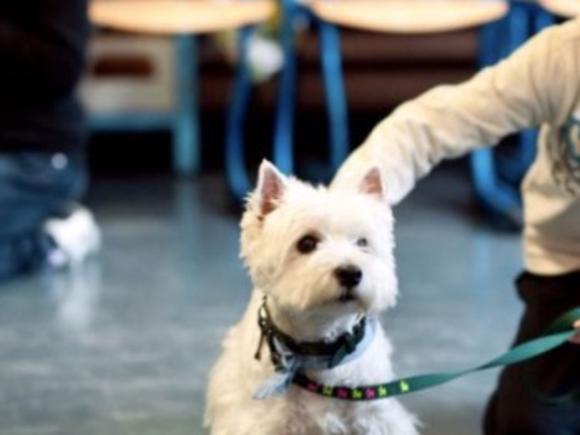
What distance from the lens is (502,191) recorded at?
4724 millimetres

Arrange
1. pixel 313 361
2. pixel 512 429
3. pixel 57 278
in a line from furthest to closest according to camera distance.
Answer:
1. pixel 57 278
2. pixel 512 429
3. pixel 313 361

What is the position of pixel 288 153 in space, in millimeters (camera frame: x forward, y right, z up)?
(4739, -5, 194)

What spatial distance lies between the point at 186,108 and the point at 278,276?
354 cm

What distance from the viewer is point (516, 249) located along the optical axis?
4021 millimetres

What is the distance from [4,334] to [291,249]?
169 cm

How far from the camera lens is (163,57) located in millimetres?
5393

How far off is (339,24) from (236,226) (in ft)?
2.14

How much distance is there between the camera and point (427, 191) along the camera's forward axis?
4.85 meters

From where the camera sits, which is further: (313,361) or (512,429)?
(512,429)

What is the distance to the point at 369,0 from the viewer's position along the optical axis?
4623 mm

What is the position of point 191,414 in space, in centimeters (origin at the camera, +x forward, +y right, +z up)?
(276, -17, -35)

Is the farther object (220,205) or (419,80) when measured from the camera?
(419,80)

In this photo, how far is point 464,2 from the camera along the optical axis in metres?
4.52

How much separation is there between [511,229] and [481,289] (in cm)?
67

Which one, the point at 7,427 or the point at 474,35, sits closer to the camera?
the point at 7,427

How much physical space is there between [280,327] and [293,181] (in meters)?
0.19

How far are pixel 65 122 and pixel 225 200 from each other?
3.02 ft

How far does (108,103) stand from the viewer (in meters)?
5.41

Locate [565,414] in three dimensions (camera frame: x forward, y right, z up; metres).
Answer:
(2.47, 0.43, -0.31)

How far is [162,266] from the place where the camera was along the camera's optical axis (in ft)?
13.0

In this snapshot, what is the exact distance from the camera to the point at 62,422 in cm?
274

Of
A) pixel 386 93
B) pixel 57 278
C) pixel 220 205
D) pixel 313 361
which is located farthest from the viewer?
pixel 386 93
